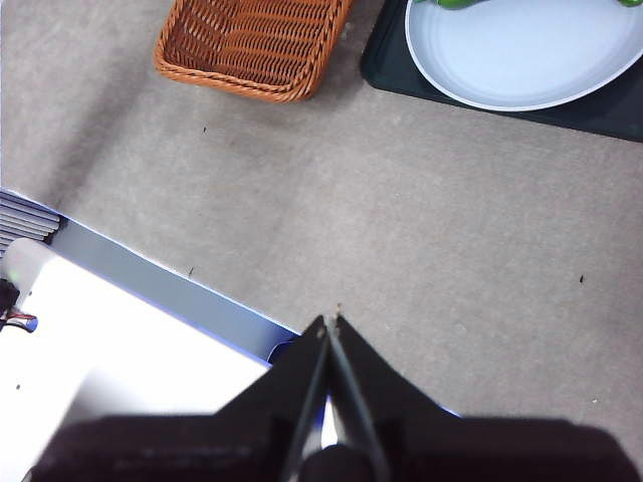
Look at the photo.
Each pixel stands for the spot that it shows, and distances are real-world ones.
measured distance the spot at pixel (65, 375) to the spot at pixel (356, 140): 15.5 inches.
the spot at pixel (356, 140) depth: 16.8 inches.
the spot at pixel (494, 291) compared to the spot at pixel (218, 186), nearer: The spot at pixel (494, 291).
